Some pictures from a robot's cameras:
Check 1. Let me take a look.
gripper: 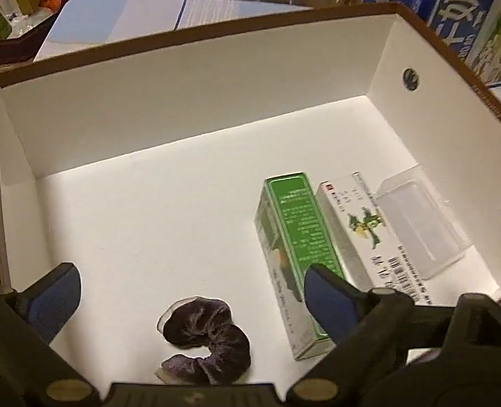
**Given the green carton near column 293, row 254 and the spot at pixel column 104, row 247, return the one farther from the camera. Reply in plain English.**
The spot at pixel column 104, row 247 is further.

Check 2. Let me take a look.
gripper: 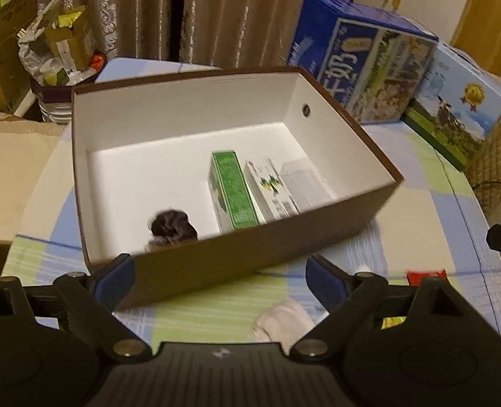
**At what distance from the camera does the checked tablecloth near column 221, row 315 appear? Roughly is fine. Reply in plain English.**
320 mm or so.

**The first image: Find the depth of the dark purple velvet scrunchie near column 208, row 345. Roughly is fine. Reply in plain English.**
Looks like 254 mm.

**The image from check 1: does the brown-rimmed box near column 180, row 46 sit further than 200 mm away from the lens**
Yes

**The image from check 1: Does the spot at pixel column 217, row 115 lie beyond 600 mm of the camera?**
No

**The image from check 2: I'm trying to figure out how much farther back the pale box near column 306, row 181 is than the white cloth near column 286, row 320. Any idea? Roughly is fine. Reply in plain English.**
By about 176 mm.

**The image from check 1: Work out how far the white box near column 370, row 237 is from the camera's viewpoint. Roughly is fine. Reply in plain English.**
About 304 mm from the camera.

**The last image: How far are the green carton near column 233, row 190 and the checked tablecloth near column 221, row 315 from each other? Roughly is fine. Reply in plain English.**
That's roughly 140 mm.

